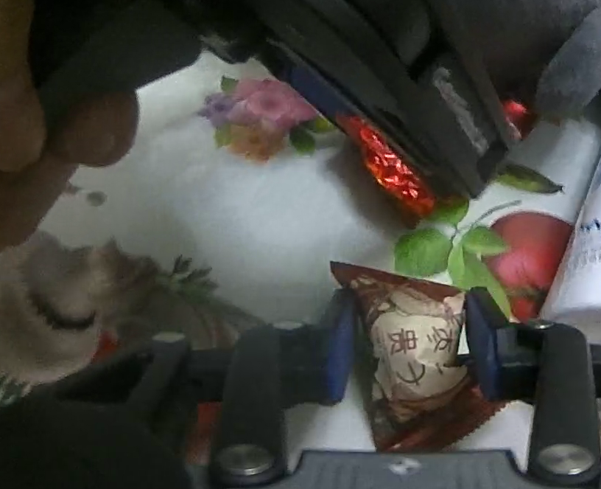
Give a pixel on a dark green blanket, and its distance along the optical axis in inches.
The camera can't see the dark green blanket from here.
Distance of the brown printed snack packet from the lens, in inches?
around 5.1 inches
